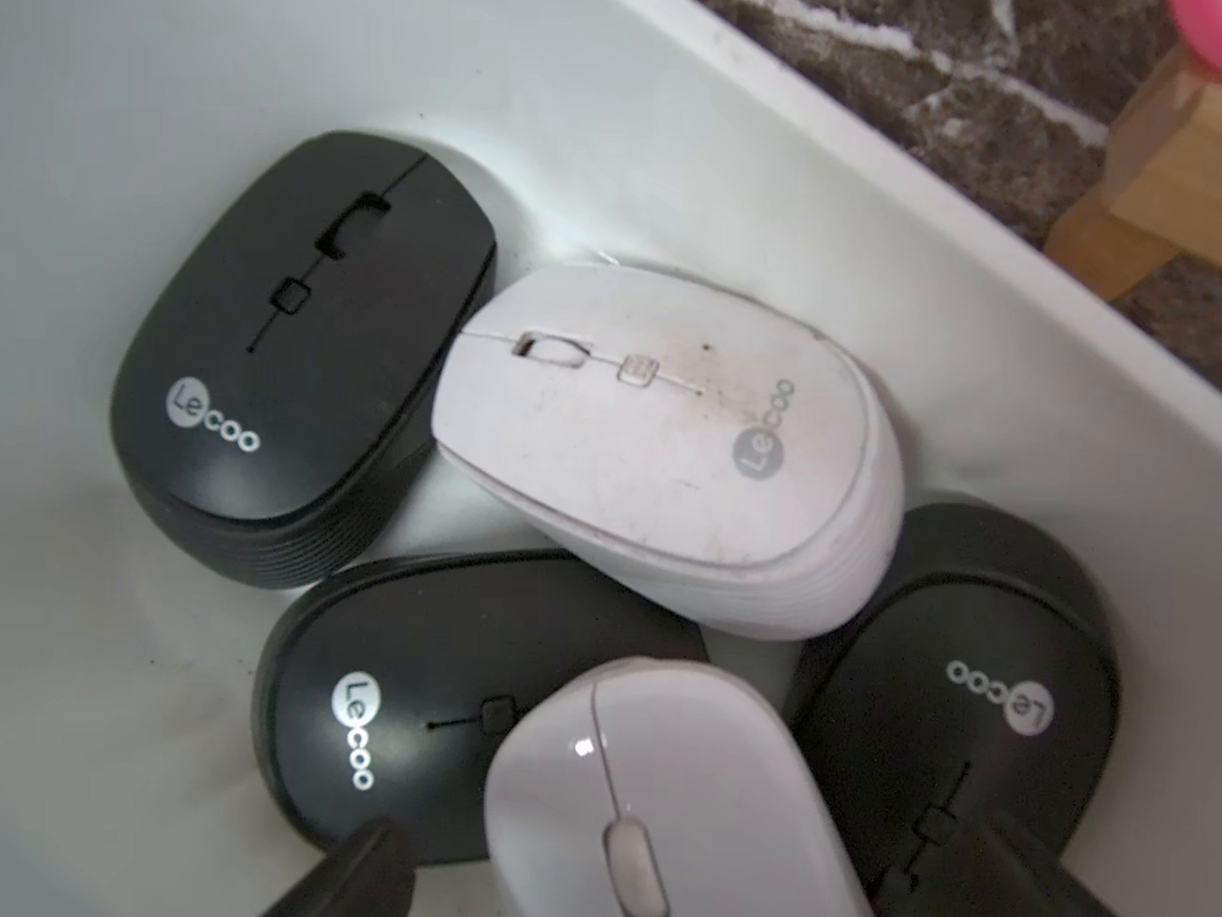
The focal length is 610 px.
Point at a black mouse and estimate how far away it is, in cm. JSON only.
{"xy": [281, 366], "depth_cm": 12.0}
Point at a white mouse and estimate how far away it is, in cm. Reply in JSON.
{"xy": [673, 423], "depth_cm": 10.9}
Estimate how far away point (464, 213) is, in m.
0.134
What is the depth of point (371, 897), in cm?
8.6
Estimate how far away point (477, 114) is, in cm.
13.8
